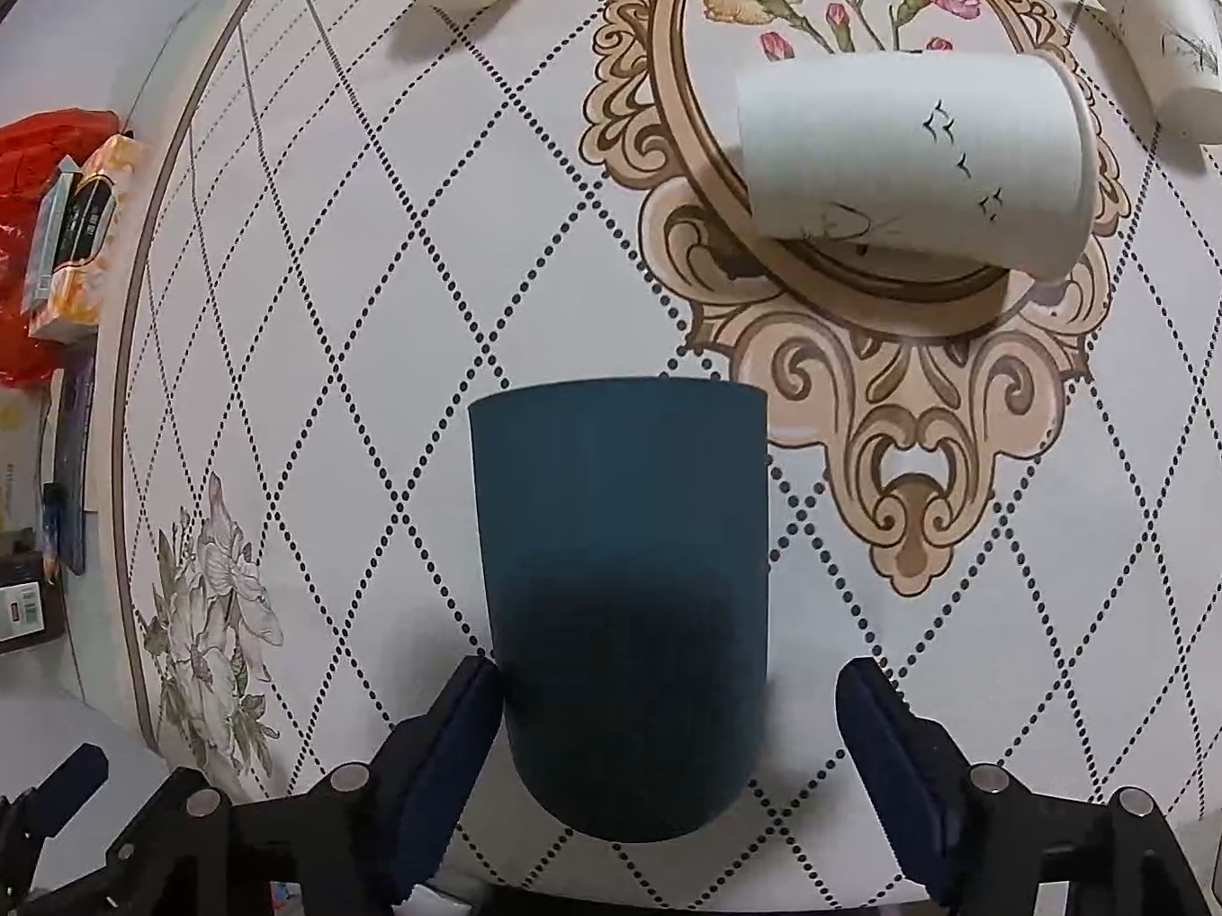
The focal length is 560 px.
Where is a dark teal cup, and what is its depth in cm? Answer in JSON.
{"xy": [618, 495], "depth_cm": 9.6}
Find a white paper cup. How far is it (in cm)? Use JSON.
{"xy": [948, 154], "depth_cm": 9.3}
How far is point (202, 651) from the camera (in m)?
0.203
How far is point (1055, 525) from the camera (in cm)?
14.9
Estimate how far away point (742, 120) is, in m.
0.105
